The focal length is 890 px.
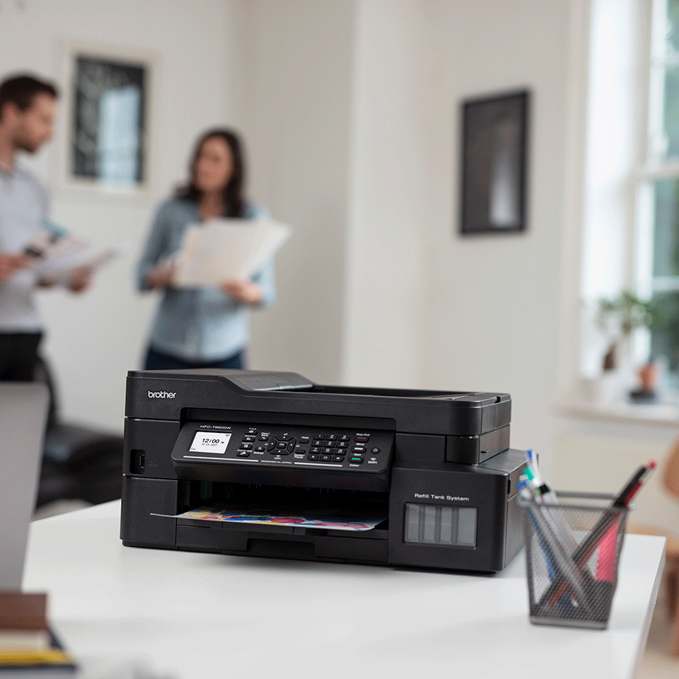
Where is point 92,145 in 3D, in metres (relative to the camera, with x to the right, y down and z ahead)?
(-1.11, -0.87, 3.97)

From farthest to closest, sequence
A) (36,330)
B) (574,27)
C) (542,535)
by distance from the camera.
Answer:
(574,27)
(36,330)
(542,535)

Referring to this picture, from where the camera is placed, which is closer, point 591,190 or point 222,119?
point 591,190

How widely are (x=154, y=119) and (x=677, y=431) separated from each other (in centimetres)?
262

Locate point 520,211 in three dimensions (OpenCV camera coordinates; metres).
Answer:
(0.74, -0.52, 3.61)

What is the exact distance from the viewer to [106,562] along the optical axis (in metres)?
1.08

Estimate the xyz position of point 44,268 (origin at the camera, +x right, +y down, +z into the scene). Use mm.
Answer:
(-924, -223, 2779)

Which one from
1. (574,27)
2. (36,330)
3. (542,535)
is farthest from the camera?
(574,27)

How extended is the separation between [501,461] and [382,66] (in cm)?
290

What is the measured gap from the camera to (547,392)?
139 inches

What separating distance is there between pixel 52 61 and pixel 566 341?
249 cm

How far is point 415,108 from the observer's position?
3879 millimetres

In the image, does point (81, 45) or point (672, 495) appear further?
point (81, 45)

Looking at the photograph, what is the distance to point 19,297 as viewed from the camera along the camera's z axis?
9.43ft

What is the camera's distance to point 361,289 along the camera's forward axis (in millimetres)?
3709

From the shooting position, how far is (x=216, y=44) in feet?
13.9

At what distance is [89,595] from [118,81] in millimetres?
3462

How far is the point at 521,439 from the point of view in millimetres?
3637

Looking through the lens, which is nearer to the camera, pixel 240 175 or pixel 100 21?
pixel 240 175

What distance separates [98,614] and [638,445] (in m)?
2.72

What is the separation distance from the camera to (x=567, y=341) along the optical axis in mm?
3518

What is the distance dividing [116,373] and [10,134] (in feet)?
4.71

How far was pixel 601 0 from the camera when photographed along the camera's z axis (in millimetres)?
3508
